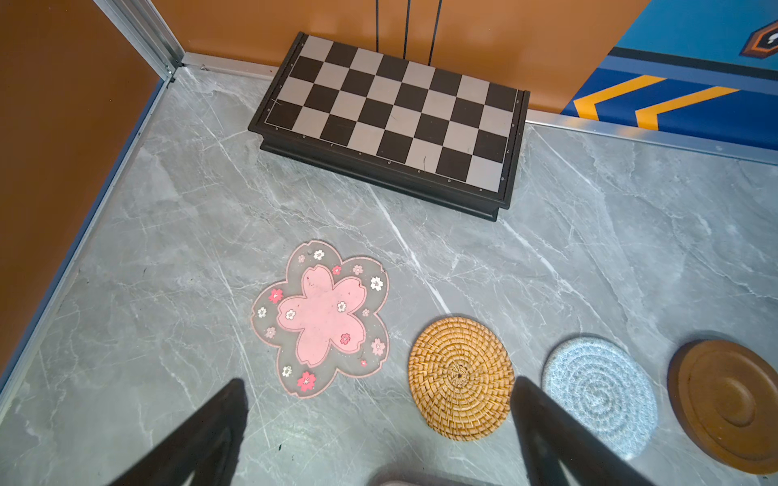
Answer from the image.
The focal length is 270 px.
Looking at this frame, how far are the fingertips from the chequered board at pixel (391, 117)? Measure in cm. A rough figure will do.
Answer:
30 centimeters
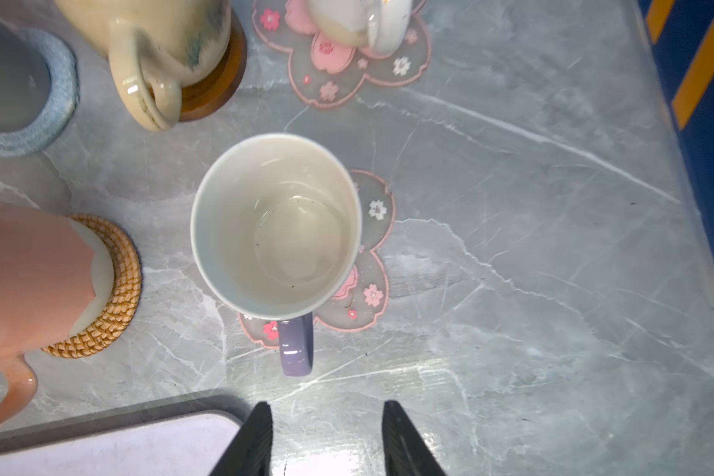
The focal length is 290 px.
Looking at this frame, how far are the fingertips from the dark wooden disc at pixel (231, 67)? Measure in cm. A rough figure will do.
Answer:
25 centimeters
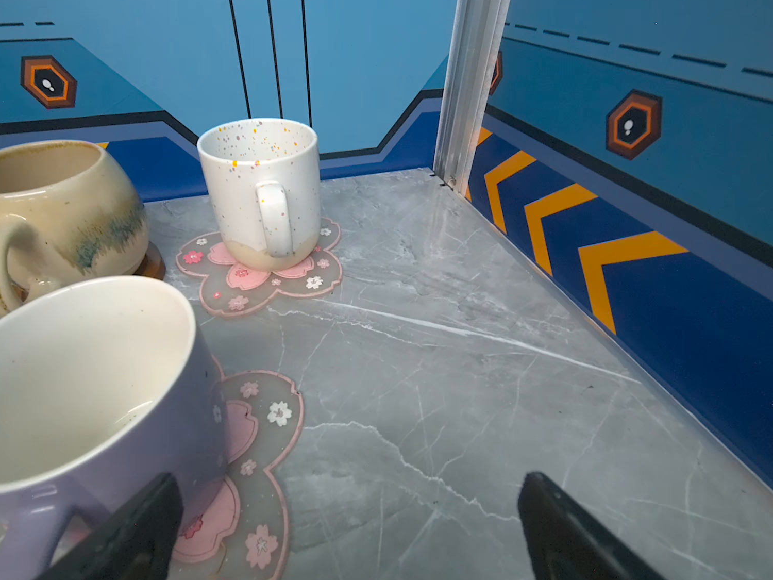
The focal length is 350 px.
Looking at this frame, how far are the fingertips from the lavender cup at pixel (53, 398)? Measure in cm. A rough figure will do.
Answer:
16 centimeters
